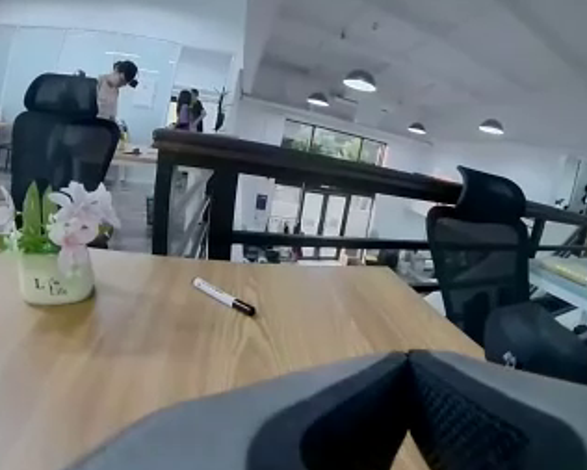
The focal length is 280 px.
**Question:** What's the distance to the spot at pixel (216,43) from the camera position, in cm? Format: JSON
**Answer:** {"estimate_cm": 401.9}

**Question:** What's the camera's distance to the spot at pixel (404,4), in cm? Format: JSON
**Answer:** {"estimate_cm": 295.2}

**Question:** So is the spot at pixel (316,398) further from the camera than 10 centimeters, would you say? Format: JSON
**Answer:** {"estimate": false}

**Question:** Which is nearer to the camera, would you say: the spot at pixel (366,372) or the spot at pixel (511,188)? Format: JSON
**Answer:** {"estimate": "spot at pixel (366,372)"}

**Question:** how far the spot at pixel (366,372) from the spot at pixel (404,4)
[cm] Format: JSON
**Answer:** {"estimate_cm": 450.5}

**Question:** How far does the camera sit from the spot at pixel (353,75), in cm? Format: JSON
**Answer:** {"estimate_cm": 355.2}

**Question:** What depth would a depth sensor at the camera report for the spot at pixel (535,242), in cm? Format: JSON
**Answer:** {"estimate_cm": 101.4}

